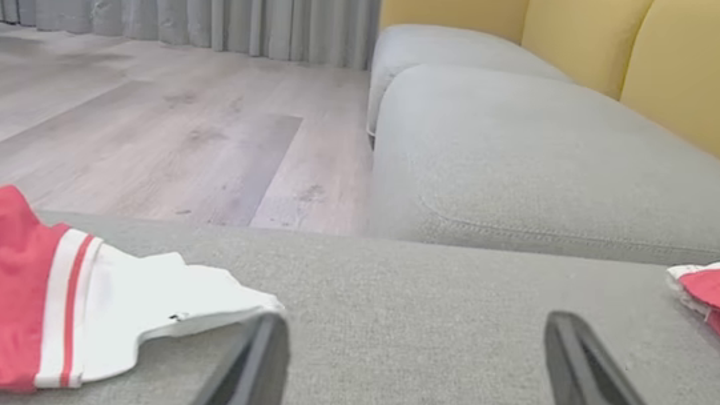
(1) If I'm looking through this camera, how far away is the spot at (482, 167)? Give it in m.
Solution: It's about 0.789 meters away.
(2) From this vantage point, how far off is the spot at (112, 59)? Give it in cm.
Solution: Estimated at 311.4 centimeters.
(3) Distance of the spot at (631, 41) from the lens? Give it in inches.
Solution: Approximately 67.0 inches.
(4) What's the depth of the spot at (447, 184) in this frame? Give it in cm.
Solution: 74.7 centimeters, roughly.
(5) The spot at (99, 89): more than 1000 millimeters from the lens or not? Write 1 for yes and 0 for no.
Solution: 1
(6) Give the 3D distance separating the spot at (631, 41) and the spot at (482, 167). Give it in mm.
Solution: approx 1136 millimeters
